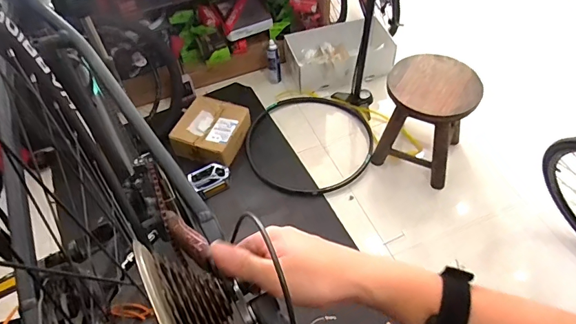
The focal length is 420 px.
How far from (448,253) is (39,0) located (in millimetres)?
1660

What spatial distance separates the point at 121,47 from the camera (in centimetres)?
203.9

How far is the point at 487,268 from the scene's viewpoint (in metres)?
1.72

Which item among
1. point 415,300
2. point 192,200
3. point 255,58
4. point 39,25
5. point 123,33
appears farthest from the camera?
point 255,58

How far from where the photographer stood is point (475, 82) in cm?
156.6

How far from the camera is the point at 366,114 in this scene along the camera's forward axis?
2.07 m

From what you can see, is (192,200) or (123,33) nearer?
(192,200)

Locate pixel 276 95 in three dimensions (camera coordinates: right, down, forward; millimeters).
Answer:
(-59, -341, 2143)

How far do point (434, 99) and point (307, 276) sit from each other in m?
1.34

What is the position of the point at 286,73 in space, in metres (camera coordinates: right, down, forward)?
(-0.006, -0.491, 2.312)

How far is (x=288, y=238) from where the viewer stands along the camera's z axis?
0.36 meters

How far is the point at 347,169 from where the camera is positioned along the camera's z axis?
2426mm

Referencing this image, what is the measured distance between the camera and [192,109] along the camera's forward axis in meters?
2.01

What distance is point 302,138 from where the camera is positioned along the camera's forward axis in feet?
6.48

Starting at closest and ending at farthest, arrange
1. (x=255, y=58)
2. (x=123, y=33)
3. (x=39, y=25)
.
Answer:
(x=39, y=25) < (x=123, y=33) < (x=255, y=58)

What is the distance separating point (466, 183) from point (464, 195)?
50 millimetres

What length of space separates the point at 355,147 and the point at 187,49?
3.458 ft

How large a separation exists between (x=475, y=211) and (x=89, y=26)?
1564 mm

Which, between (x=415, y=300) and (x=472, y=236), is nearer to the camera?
(x=415, y=300)

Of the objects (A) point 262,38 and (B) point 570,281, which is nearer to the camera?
(B) point 570,281

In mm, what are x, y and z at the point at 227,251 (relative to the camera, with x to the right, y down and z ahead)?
(-49, 72, 338)

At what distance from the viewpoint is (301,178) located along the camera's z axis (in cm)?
188.7

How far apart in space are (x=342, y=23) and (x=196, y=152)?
41.56 inches
